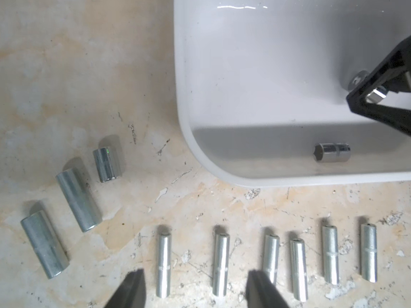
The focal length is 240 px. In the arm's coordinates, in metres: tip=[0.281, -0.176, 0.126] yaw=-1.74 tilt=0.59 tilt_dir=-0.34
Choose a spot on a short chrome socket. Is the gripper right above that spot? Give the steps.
Short chrome socket: at (376, 94)
Where the gripper would land: (188, 223)
Gap right in the picture ≈ 0.134 m
Gap up in the picture ≈ 0.093 m
Picture right, in the arm's axes = (cos(yaw), sin(yaw)) = (cos(-1.74), sin(-1.74)) = (-0.168, -0.986)
Picture up, in the arm's axes = (-sin(yaw), cos(yaw)) = (0.986, -0.168)
Move = gap right · picture right + gap up · picture up = 0.134 · (-0.168, -0.986) + 0.093 · (0.986, -0.168) = (0.069, -0.148) m
Goal = tip + move = (0.281, -0.176) + (0.069, -0.148) = (0.350, -0.324) m
Distance to move = √(0.069² + (-0.148)²) = 0.163 m
Lined up (within 0.02 m)? 0.163 ≥ 0.02, so no
